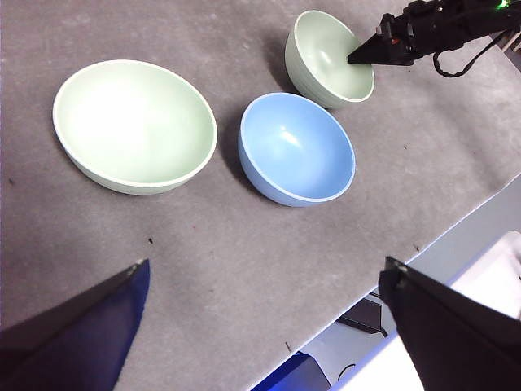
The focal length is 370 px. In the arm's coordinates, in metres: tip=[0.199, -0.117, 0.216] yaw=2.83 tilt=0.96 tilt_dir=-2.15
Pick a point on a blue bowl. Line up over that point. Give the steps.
Blue bowl: pixel (297, 148)
Where the gripper would land: (175, 358)
Error right in the image ~ 0.114 m
Error up in the image ~ 0.237 m
Image right, in the arm's axes = (cos(yaw), sin(yaw)) = (cos(2.83), sin(2.83)) = (-0.952, 0.307)
Image up, in the arm's axes = (-sin(yaw), cos(yaw)) = (-0.307, -0.952)
Move = error right * image right + error up * image up = 0.114 * (-0.952, 0.307) + 0.237 * (-0.307, -0.952) = (-0.181, -0.191) m
Goal = tip + move = (0.199, -0.117) + (-0.181, -0.191) = (0.018, -0.308) m
Distance to move = sqrt((-0.181)**2 + (-0.191)**2) = 0.263 m
Lined up before the move (within 0.02 m)? 0.263 >= 0.02, so no
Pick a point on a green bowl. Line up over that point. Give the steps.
Green bowl: pixel (134, 124)
Where the gripper would land: (175, 358)
Error right in the image ~ -0.071 m
Error up in the image ~ 0.214 m
Image right, in the arm's axes = (cos(yaw), sin(yaw)) = (cos(2.83), sin(2.83)) = (-0.952, 0.307)
Image up, in the arm's axes = (-sin(yaw), cos(yaw)) = (-0.307, -0.952)
Move = error right * image right + error up * image up = -0.071 * (-0.952, 0.307) + 0.214 * (-0.307, -0.952) = (0.002, -0.226) m
Goal = tip + move = (0.199, -0.117) + (0.002, -0.226) = (0.201, -0.343) m
Distance to move = sqrt(0.002**2 + (-0.226)**2) = 0.226 m
Lined up before the move (within 0.02 m)? 0.226 >= 0.02, so no
